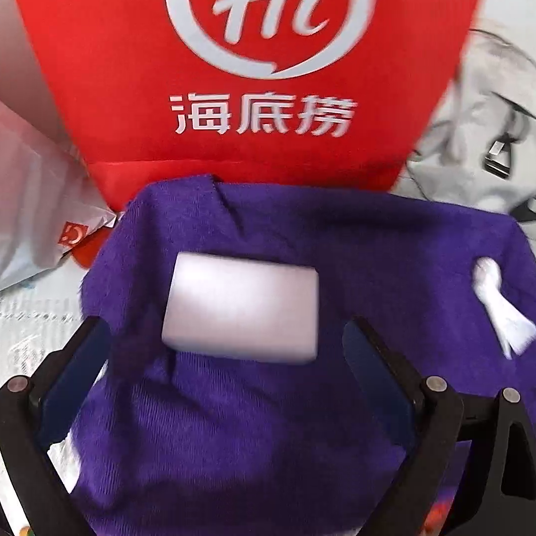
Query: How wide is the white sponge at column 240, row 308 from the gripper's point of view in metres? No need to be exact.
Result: 0.05 m
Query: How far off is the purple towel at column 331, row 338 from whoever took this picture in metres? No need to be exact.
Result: 0.18 m
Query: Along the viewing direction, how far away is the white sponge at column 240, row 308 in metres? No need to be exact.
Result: 0.15 m
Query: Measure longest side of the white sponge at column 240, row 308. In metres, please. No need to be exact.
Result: 0.08 m
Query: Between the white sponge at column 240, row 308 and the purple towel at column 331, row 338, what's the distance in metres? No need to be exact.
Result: 0.07 m
